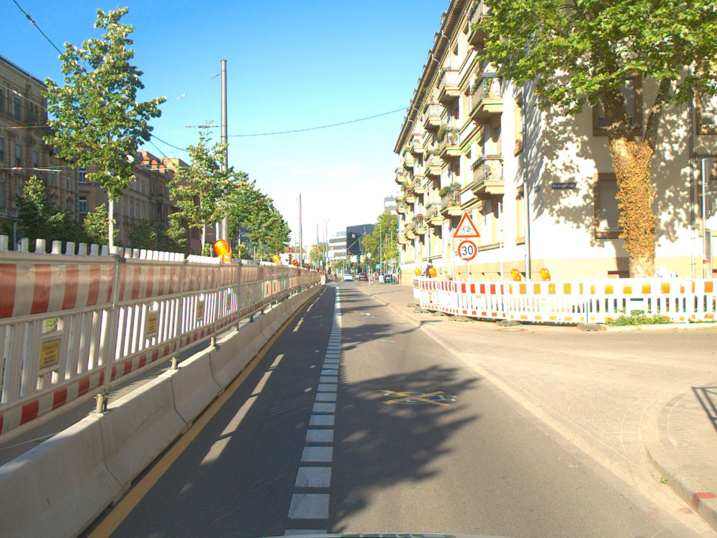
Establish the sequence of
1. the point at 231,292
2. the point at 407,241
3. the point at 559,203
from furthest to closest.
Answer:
1. the point at 407,241
2. the point at 559,203
3. the point at 231,292

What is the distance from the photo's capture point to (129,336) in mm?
5486

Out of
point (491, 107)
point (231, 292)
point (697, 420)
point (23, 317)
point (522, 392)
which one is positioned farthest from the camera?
point (491, 107)

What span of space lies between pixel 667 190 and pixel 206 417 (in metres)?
20.2

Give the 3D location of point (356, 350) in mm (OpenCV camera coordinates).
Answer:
(-48, 1503, 14030)

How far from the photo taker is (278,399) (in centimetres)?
865

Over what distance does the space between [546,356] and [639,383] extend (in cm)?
290

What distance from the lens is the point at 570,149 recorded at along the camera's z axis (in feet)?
77.3

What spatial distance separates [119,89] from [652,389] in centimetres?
1221

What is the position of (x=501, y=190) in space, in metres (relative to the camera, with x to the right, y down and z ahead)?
(5.76, -3.01, 29.22)

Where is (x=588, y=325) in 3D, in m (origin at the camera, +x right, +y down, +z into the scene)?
(5.23, 1.23, 16.50)

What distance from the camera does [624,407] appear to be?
7.92 m

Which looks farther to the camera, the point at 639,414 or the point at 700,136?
the point at 700,136

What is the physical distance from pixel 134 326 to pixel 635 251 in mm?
15154

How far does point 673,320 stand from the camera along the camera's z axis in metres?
16.3

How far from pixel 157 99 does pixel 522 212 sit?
15.7 m

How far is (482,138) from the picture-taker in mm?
33890

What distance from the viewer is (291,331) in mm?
18048

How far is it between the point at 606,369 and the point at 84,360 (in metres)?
8.22

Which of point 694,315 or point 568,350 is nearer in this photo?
point 568,350

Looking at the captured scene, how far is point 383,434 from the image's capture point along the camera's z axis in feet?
22.7

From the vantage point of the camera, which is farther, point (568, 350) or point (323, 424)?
point (568, 350)

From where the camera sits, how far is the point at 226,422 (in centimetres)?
732
